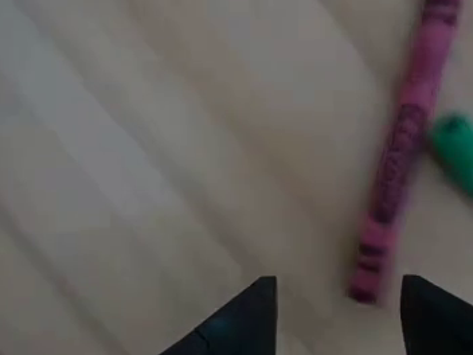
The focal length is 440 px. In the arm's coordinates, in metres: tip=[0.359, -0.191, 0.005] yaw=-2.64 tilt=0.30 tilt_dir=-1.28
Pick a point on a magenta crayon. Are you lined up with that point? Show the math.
Magenta crayon: pixel (417, 101)
Spot straight below the gripper: (336, 286)
Gap right in the picture ~ 0.020 m
Gap up in the picture ~ 0.047 m
Picture right, in the arm's axes = (cos(yaw), sin(yaw)) = (cos(-2.64), sin(-2.64)) = (-0.877, -0.481)
Picture up, in the arm's axes = (-sin(yaw), cos(yaw)) = (0.481, -0.877)
Move = gap right * picture right + gap up * picture up = 0.020 * (-0.877, -0.481) + 0.047 * (0.481, -0.877) = (0.005, -0.051) m
Goal = tip + move = (0.359, -0.191) + (0.005, -0.051) = (0.364, -0.242) m
Length of the move = sqrt(0.005**2 + (-0.051)**2) = 0.051 m
Lined up (within 0.02 m)? 0.051 >= 0.02, so no
